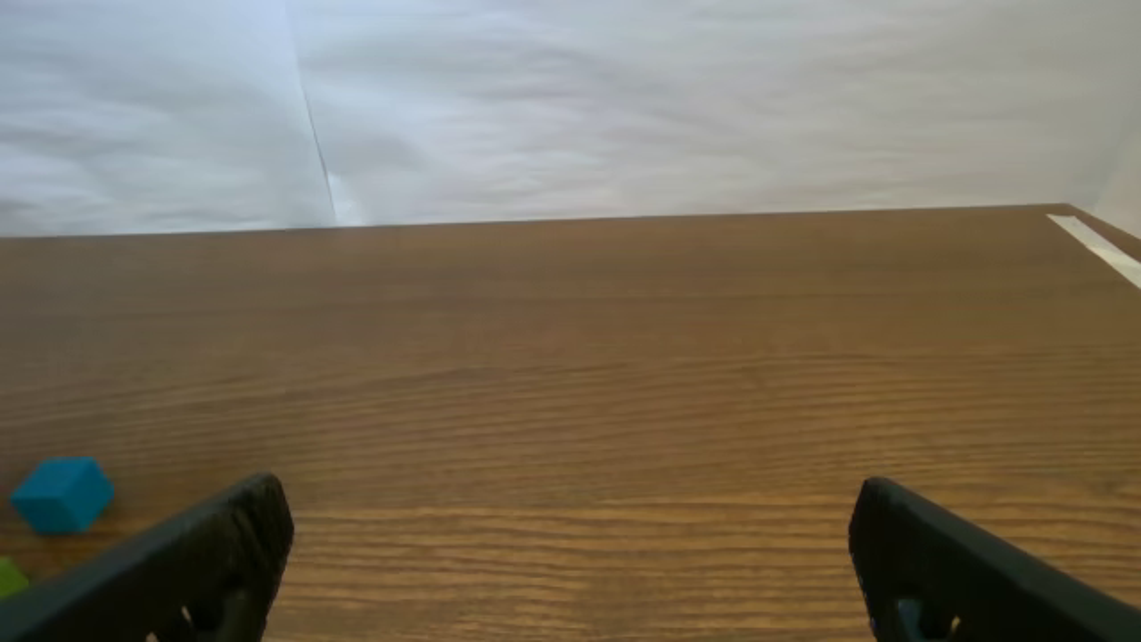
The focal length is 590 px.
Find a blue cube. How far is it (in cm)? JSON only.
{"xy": [63, 496], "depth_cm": 29.8}
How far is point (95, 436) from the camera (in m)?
0.373
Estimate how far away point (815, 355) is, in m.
0.423
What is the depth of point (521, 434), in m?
0.365
